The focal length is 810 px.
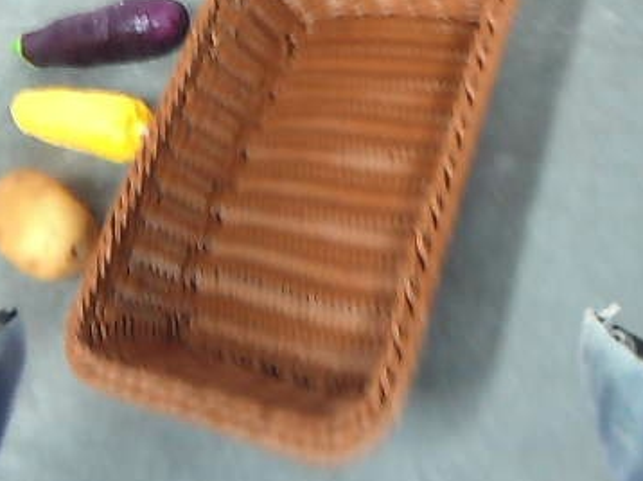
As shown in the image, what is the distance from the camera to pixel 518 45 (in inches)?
17.98

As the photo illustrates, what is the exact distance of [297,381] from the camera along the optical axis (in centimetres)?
42.6

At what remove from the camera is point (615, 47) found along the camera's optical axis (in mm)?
432

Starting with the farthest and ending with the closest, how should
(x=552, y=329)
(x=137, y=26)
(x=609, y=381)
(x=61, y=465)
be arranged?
(x=137, y=26)
(x=61, y=465)
(x=552, y=329)
(x=609, y=381)

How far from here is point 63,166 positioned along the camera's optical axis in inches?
22.39

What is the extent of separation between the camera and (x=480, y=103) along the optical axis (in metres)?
0.384

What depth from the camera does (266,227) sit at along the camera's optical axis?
1.547 feet

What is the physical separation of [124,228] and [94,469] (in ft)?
0.461

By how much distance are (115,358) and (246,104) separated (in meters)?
0.172

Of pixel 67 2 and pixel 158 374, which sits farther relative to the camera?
pixel 67 2

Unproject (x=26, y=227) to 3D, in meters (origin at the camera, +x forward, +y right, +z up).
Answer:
(0.489, -0.178, 0.008)

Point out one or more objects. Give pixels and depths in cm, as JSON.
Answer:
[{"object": "purple eggplant", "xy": [105, 33], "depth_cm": 56.1}, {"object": "tan potato", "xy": [35, 221], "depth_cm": 48.9}, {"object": "brown wicker basket", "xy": [304, 176], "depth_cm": 47.5}]

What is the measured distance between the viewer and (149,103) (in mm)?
559

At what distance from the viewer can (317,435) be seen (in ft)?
1.116

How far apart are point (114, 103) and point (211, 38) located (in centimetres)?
9.6

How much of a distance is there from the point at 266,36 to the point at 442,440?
0.259 metres

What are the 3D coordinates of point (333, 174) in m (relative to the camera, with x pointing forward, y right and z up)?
(0.467, 0.007, 0.038)
